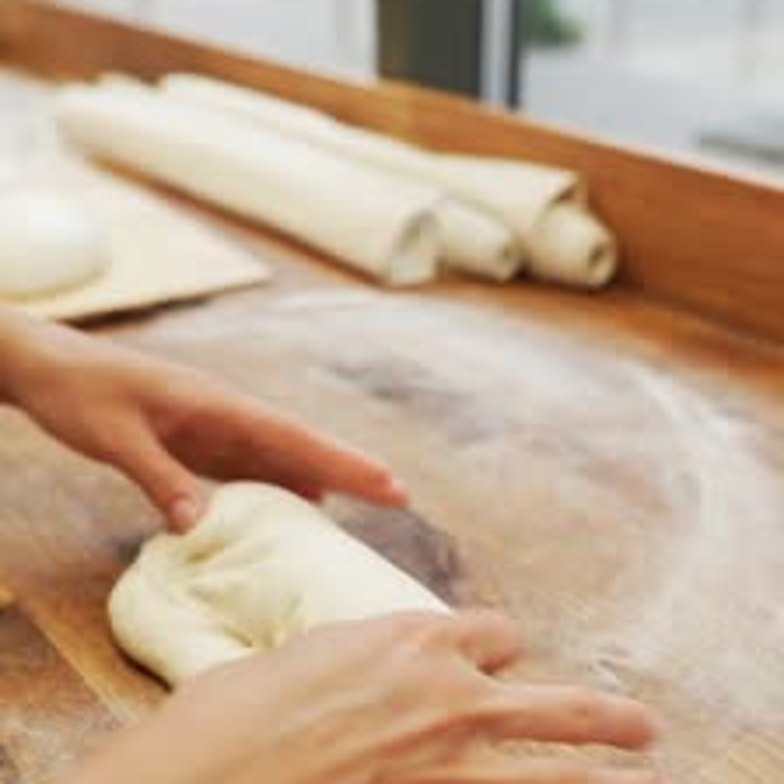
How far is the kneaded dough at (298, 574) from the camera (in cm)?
81.1
